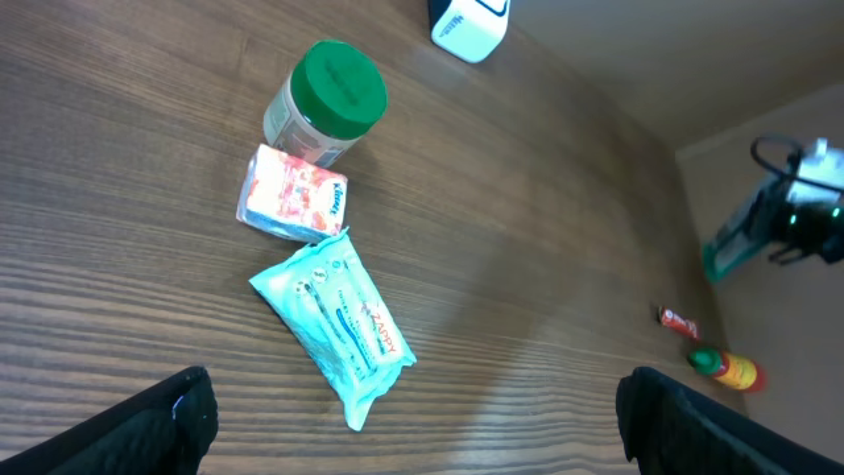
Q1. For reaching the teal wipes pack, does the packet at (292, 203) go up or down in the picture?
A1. down

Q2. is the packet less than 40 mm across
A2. no

